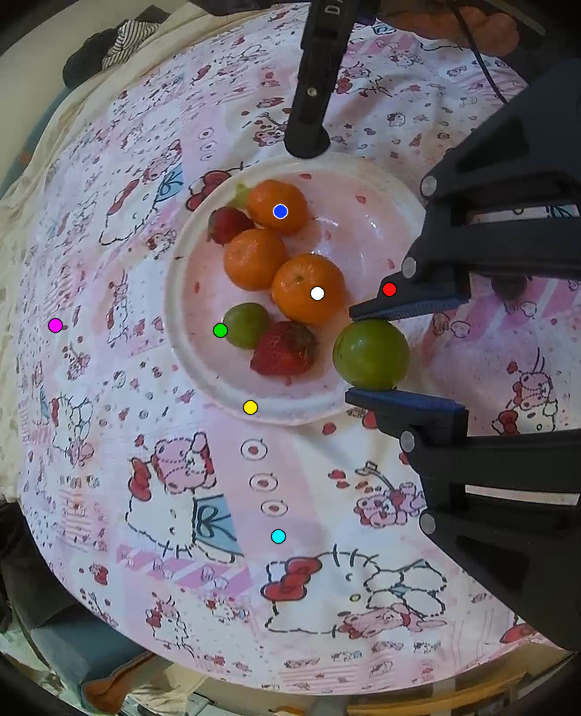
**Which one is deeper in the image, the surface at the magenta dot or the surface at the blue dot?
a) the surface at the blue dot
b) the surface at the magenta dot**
b)

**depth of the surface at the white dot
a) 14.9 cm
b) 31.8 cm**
a)

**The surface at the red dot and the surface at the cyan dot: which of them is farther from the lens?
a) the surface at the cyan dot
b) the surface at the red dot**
a)

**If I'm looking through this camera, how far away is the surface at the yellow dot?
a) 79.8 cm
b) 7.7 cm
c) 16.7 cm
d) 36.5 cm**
c)

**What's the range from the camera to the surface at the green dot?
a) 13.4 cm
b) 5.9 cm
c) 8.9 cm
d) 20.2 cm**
d)

